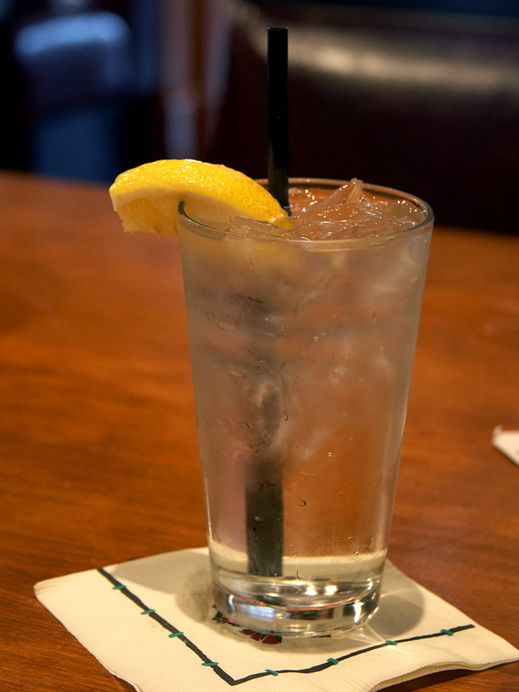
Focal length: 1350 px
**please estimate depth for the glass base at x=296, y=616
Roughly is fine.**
48 centimetres

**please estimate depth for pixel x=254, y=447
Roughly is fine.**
47 centimetres

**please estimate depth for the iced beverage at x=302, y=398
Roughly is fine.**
46 centimetres

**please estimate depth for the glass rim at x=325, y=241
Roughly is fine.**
44 centimetres

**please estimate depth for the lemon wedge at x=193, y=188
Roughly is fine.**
47 centimetres

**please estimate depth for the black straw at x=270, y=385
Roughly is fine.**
46 centimetres

